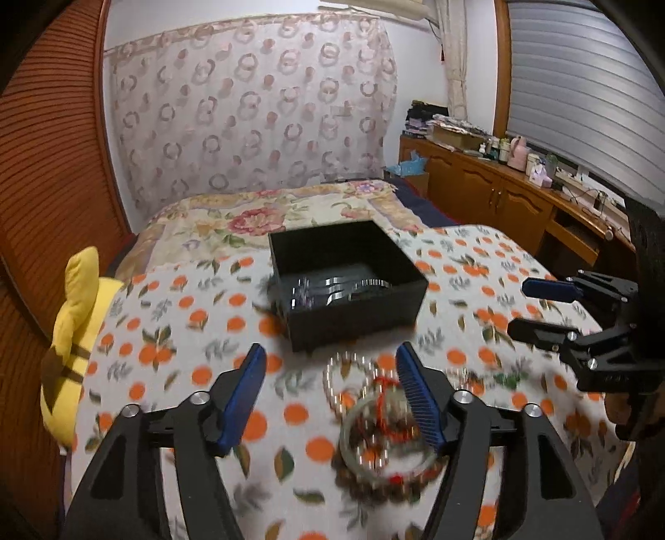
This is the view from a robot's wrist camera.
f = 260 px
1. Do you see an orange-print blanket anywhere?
yes
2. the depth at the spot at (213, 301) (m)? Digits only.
0.27
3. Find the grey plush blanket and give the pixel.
not in the image
